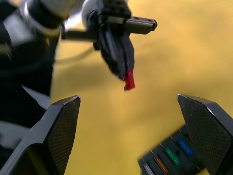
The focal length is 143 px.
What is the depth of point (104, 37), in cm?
16.4
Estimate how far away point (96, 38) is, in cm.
18.0
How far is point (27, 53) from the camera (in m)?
0.28
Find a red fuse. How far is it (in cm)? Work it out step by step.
Location: (130, 81)
Opposite edges: (129, 69), (129, 90)
Span in pixels = 90 − 69 = 21 px
True span ≈ 2.1 cm
Depth = focal length × true span ÷ span in pixels = 143 × 2.1 ÷ 21 = 14.3 cm
